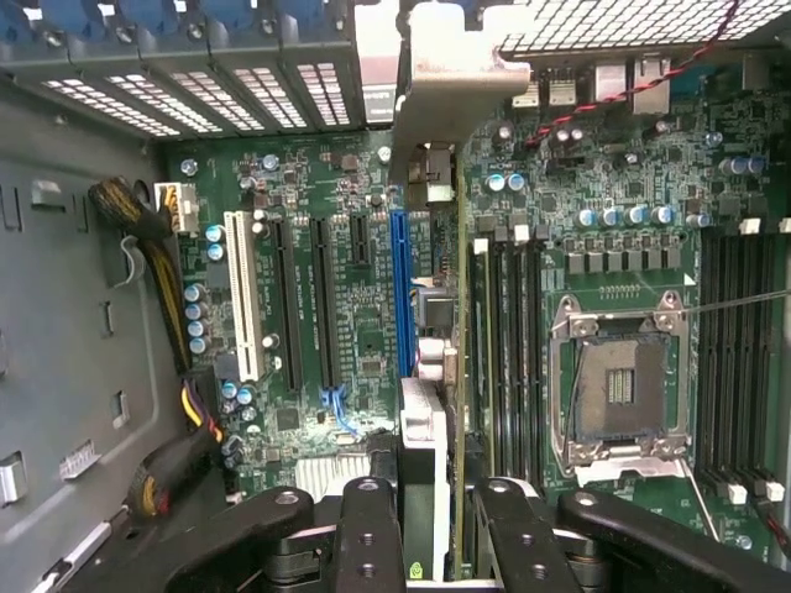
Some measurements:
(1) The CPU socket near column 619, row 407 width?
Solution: 0.077 m
